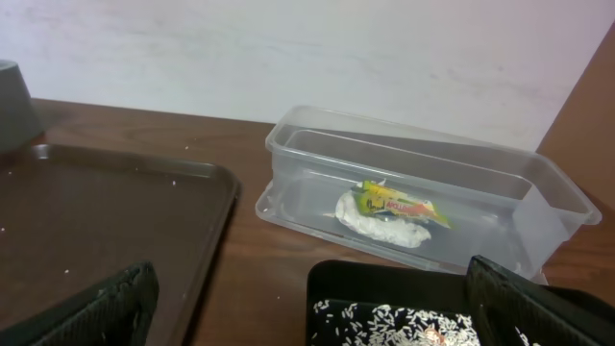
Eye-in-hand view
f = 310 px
finger-to-black tray at pixel (106, 210) gap ... 33 cm
